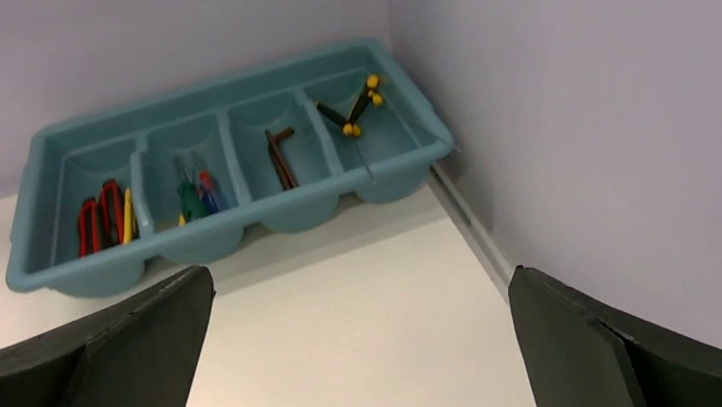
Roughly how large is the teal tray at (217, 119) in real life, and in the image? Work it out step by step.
True size ≈ 51.1 cm
Opposite edges: (11, 230), (432, 108)
Size in pixels = sqrt((432 - 11)^2 + (230 - 108)^2) = 438 px
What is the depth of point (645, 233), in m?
0.385
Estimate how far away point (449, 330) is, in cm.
51.5
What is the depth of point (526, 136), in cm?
50.4
